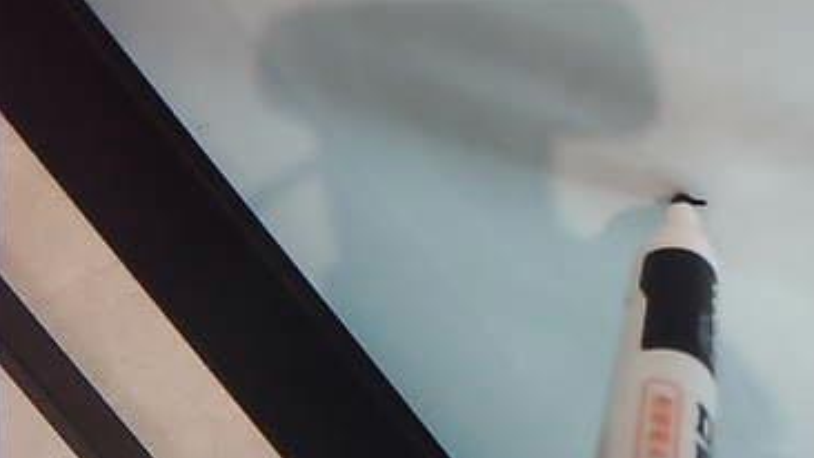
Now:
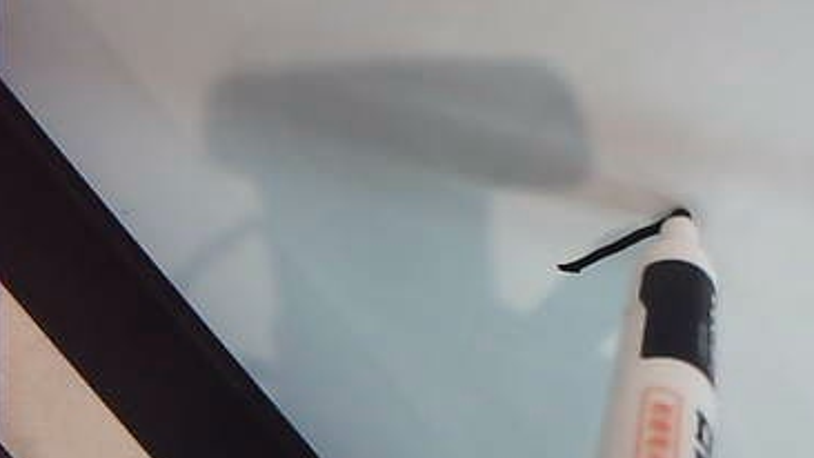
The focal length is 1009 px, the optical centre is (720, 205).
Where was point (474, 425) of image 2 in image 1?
[561, 365]
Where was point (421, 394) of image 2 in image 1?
[504, 330]
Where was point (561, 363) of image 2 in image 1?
hidden
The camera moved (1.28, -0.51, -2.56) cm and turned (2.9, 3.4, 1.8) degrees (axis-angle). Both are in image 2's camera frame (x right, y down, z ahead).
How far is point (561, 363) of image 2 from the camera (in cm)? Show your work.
Same point in image 1: hidden, so can't triangulate
Depth: about 23.5 cm
